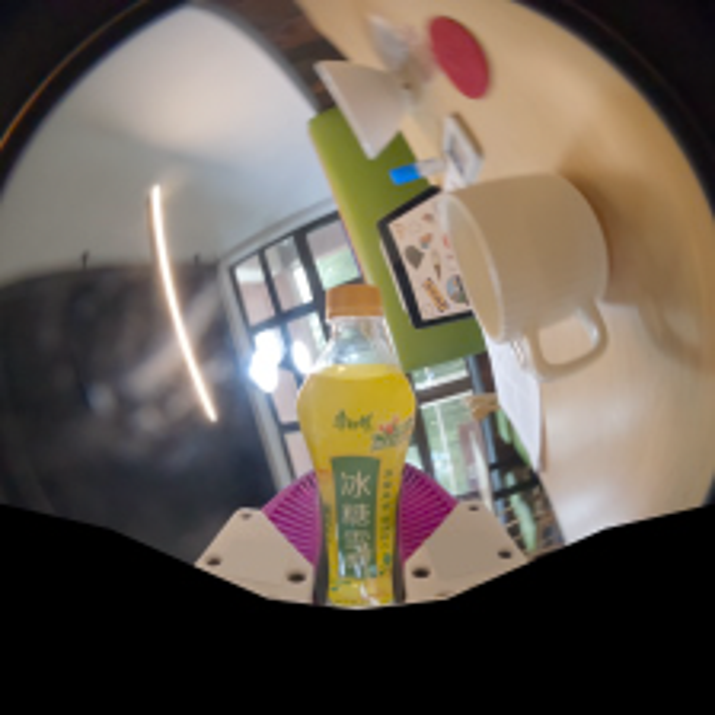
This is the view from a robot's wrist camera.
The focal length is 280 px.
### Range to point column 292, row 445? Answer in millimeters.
3477

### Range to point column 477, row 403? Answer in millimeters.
1778

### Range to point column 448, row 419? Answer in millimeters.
2982

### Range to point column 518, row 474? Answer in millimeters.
2404

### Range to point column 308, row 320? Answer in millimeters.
3303

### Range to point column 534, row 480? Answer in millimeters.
1634

